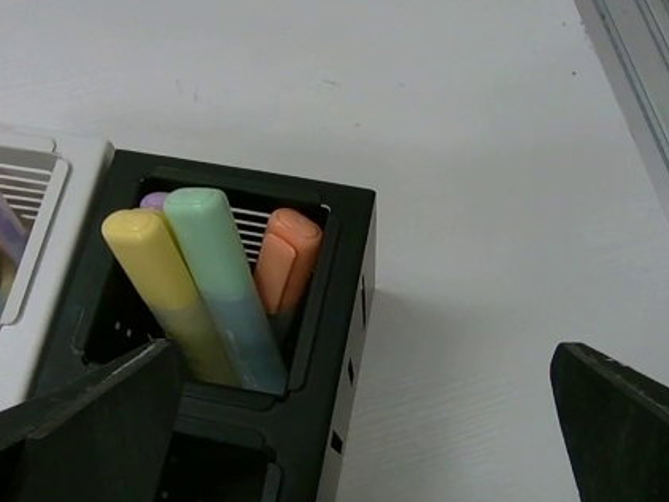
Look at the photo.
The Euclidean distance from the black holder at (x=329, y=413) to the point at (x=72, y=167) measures 0.141 m.
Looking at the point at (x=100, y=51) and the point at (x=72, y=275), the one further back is the point at (x=100, y=51).
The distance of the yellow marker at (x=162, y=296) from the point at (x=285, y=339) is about 0.057 m.
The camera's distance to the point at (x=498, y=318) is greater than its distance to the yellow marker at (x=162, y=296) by 0.112 m.
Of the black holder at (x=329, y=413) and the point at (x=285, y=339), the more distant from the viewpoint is the point at (x=285, y=339).
